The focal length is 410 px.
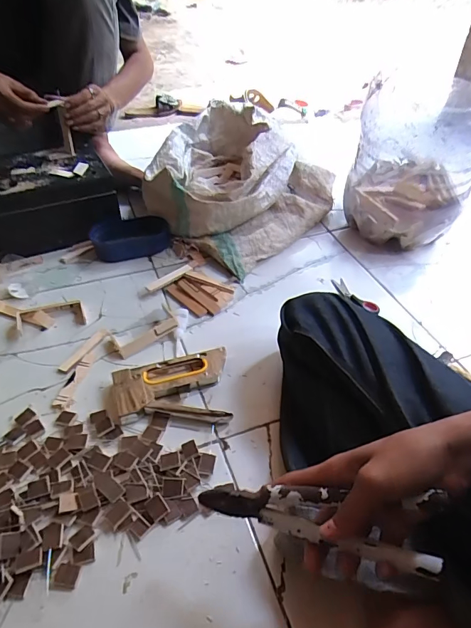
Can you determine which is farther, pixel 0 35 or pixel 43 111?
pixel 0 35

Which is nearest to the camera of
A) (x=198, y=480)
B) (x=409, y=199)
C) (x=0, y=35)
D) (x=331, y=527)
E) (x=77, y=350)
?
(x=331, y=527)

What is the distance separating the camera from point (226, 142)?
3.473 ft

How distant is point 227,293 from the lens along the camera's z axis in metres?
0.748

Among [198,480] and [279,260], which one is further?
[279,260]

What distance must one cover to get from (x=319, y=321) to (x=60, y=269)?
0.537m

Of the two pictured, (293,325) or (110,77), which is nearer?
(293,325)

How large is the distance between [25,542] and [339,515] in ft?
1.105

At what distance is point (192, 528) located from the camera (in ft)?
1.519

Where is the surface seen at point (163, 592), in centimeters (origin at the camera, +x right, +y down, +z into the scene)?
(-7.4, 28.8, 42.3)

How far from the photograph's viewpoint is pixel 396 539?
0.347 metres

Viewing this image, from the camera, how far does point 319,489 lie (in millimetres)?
353

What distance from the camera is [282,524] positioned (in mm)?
368

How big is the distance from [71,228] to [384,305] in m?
0.628

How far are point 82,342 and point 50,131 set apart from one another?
0.462 meters

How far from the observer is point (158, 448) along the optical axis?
1.738 feet

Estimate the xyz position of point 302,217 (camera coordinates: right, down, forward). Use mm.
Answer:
(142, -206, 872)

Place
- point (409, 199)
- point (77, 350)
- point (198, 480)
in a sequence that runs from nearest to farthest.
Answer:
point (198, 480) < point (77, 350) < point (409, 199)

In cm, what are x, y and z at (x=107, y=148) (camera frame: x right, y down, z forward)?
(-31.8, -41.1, 101.7)

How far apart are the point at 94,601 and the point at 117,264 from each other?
566 mm

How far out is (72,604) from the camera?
411 mm

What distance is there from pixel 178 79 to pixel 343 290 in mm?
1831

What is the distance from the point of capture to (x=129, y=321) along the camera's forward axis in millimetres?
706
